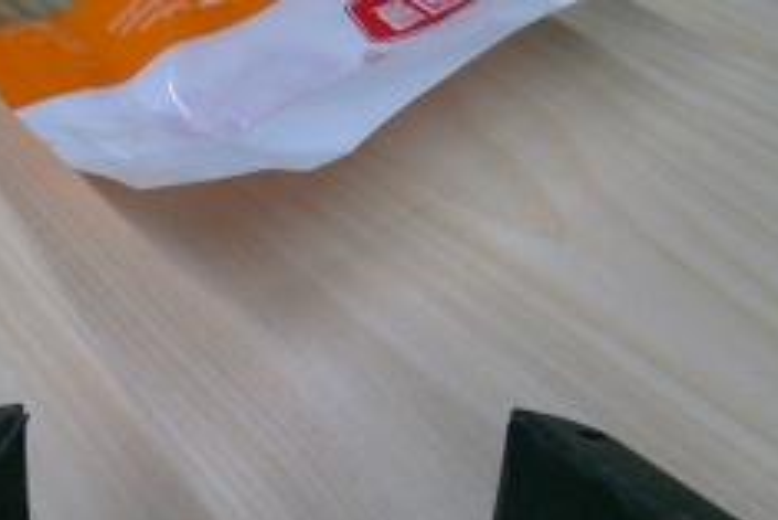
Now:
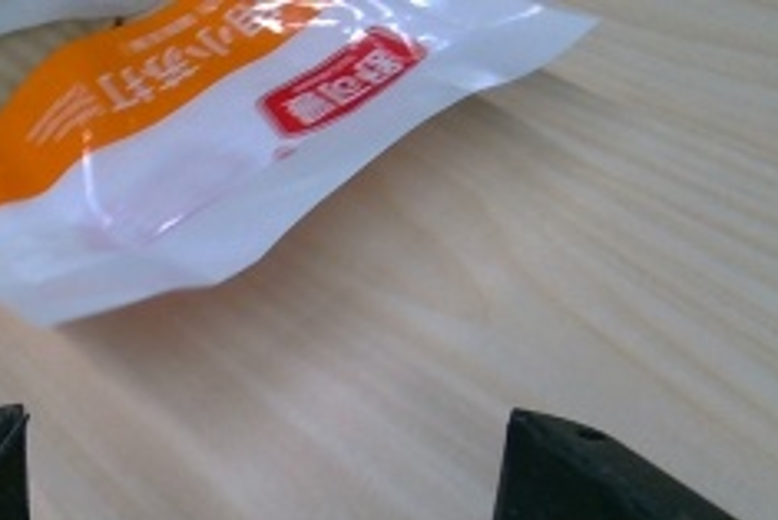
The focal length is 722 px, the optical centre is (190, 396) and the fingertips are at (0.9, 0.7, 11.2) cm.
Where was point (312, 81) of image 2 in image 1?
out of view
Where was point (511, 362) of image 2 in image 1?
[588, 279]
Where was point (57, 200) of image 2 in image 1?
[141, 89]
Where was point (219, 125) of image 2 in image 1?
[307, 26]
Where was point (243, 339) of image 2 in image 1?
[318, 242]
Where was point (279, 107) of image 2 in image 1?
[368, 13]
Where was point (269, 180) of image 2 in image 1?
[357, 81]
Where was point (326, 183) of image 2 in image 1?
[420, 82]
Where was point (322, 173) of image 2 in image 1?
[411, 77]
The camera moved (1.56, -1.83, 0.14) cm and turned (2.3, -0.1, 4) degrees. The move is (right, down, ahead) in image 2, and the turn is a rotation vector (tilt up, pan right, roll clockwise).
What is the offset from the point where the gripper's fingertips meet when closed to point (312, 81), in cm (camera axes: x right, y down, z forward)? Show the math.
Same point in image 1: out of view, so can't triangulate
Depth ≈ 18.3 cm
Right of the camera = (x - centre x) × depth / focal length = (312 - 190) × 18.3 / 722 = 3.1 cm
Down from the camera = (y - centre y) × depth / focal length = (81 - 396) × 18.3 / 722 = -8.0 cm
From the fingertips = (right, down, depth) - fingertips = (3.1, -8.0, 18.3) - (0.9, 0.7, 11.2) = (2.2, -8.7, 7.1) cm
Is that point where the fingertips would close? no
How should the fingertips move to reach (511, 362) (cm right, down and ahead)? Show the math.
Same point in image 1: (588, 279)
Lens distortion: small
With the camera's turn undone = (588, 279) rotated by (-2.3, 0.1, -4) degrees = (579, 281)
Shift in y = 281 - 362 = -81 px
Pixels from centre = 281 - 396 = -115 px
Depth = (focal length × move down - pixels from centre × move ahead) / shift = (722 × (-1.83) - (-115) × 0.14) / (-81) = (-1321.26 - (-16.1)) / (-81) = -1305.16 / (-81) = 16.1 cm
Right of the camera = (x - centre x) × depth / focal length = (511 - 190) × 16.1 / 722 = 7.2 cm
Down from the camera = (y - centre y) × depth / focal length = (362 - 396) × 16.1 / 722 = -0.8 cm
From the fingertips = (right, down, depth) - fingertips = (7.2, -0.8, 16.1) - (0.9, 0.7, 11.2) = (6.3, -1.5, 4.9) cm
Is that point where the fingertips would close? no
